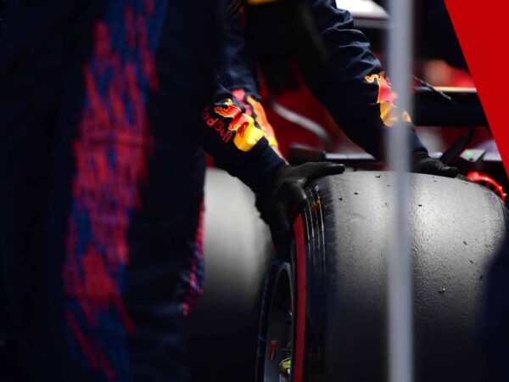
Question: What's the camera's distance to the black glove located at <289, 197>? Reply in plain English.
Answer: Roughly 218 cm from the viewpoint.

